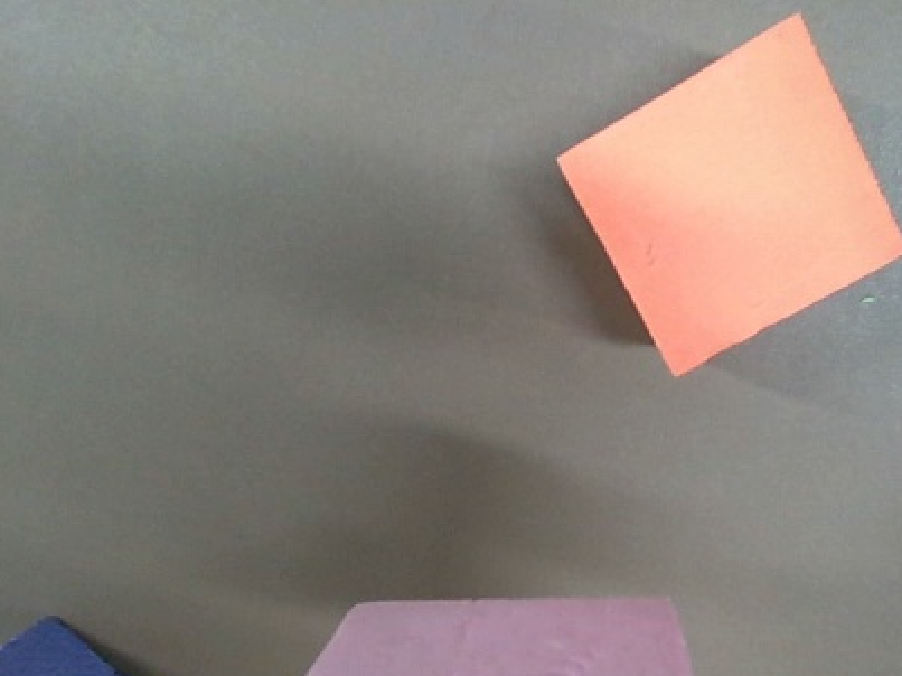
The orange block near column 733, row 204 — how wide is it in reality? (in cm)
It measures about 6.0 cm.

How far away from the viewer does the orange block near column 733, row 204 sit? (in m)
Close to 0.198 m.

